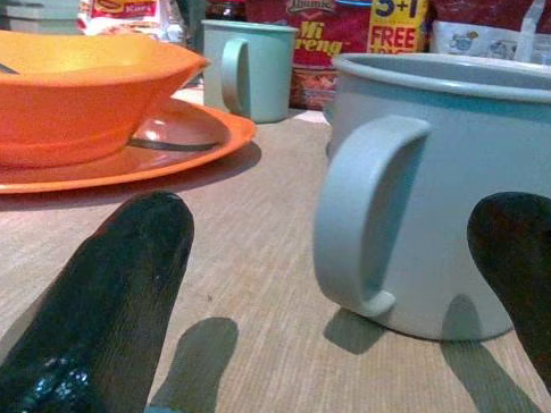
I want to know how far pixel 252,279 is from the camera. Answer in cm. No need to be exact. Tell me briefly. 17 cm.
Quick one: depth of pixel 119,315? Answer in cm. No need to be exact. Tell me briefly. I'd say 7 cm.
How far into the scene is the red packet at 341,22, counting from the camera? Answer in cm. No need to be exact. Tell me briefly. 43 cm.
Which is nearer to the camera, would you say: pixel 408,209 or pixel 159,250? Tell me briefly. pixel 159,250
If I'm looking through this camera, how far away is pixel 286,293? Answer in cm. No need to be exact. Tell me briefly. I'd say 16 cm.
